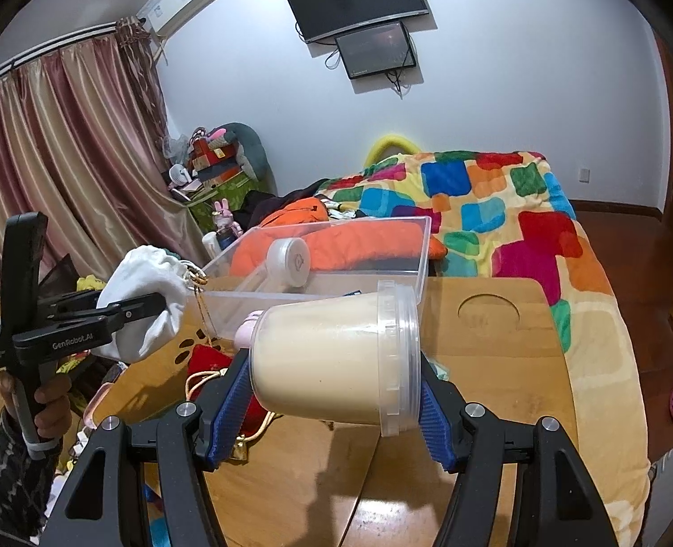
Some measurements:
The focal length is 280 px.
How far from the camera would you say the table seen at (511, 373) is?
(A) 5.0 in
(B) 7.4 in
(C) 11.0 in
B
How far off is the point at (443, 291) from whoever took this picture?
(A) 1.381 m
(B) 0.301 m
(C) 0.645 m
B
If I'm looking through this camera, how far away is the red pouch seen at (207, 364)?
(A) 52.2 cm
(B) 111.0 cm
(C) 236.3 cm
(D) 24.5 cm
D
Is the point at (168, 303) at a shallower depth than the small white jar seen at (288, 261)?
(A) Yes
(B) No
A
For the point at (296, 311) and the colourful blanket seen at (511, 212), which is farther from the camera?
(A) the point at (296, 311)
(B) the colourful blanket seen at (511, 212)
B
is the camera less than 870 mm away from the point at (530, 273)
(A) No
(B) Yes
B
